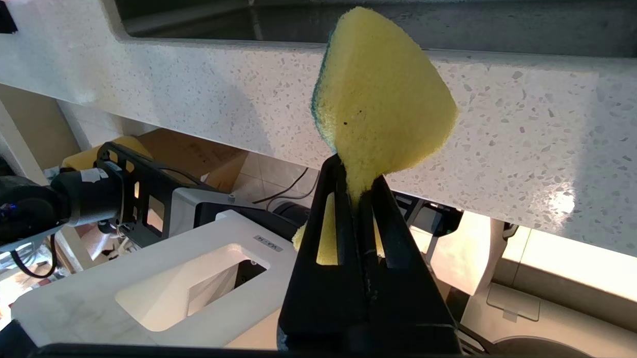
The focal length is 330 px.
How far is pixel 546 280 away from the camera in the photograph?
109.0cm

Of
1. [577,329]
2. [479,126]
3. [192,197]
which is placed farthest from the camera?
[577,329]

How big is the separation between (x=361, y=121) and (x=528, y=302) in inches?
50.00

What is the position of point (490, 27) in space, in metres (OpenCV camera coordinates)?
(0.162, -0.142, 0.310)

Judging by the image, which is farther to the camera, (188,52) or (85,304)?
(188,52)

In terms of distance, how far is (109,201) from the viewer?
53.0 cm

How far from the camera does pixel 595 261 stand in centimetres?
98.9

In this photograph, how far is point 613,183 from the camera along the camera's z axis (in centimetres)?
17.1

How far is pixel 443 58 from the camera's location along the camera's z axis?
0.193 meters

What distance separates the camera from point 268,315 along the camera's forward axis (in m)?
0.295

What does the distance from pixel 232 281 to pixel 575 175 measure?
411 mm

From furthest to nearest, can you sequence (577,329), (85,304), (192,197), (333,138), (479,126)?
1. (577,329)
2. (192,197)
3. (85,304)
4. (479,126)
5. (333,138)

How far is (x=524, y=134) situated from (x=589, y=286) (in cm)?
117.1

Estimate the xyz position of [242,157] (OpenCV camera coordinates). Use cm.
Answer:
(-39.1, -11.0, 171.9)

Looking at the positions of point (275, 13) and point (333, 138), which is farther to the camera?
point (275, 13)

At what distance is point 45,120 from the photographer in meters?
2.705

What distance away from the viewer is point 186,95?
34.9cm

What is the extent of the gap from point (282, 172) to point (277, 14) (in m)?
1.173

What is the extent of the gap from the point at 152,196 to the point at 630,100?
0.558m

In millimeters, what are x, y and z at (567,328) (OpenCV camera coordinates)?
(767, 461, 1007)

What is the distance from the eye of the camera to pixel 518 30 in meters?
0.299

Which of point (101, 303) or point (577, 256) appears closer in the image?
point (101, 303)

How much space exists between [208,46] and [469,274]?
3.121ft
